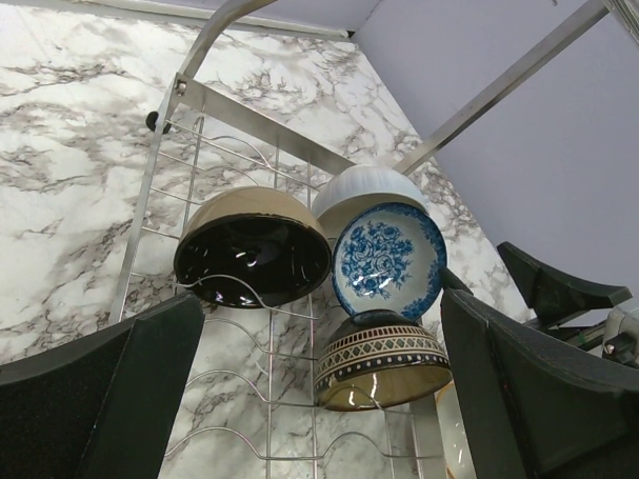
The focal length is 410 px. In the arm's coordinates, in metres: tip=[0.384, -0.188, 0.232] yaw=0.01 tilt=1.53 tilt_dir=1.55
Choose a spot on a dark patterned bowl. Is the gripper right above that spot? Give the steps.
Dark patterned bowl: pixel (380, 357)
Going straight down, the gripper lands at: (140, 423)
Offset right in the picture ≈ 0.118 m
Offset up in the picture ≈ 0.037 m
Picture right, in the arm's axes = (cos(yaw), sin(yaw)) = (cos(0.01), sin(0.01)) = (1.000, 0.010)
Picture up, in the arm's axes = (-sin(yaw), cos(yaw)) = (-0.010, 1.000)
Move = offset right × picture right + offset up × picture up = 0.118 × (1.000, 0.010) + 0.037 × (-0.010, 1.000) = (0.118, 0.038) m
Target = tip + move = (0.384, -0.188) + (0.118, 0.038) = (0.502, -0.150) m
Length of the move = √(0.118² + 0.038²) = 0.124 m
Lined up (within 0.02 m)? 0.124 ≥ 0.02, so no
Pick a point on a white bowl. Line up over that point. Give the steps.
White bowl: pixel (363, 186)
Going straight down, the gripper lands at: (140, 423)
Offset right in the picture ≈ 0.099 m
Offset up in the picture ≈ 0.181 m
Picture right, in the arm's axes = (cos(yaw), sin(yaw)) = (cos(0.01), sin(0.01)) = (1.000, 0.010)
Picture up, in the arm's axes = (-sin(yaw), cos(yaw)) = (-0.010, 1.000)
Move = offset right × picture right + offset up × picture up = 0.099 × (1.000, 0.010) + 0.181 × (-0.010, 1.000) = (0.097, 0.182) m
Target = tip + move = (0.384, -0.188) + (0.097, 0.182) = (0.481, -0.006) m
Length of the move = √(0.097² + 0.182²) = 0.206 m
Lined up to begin with (within 0.02 m)? 0.206 ≥ 0.02, so no
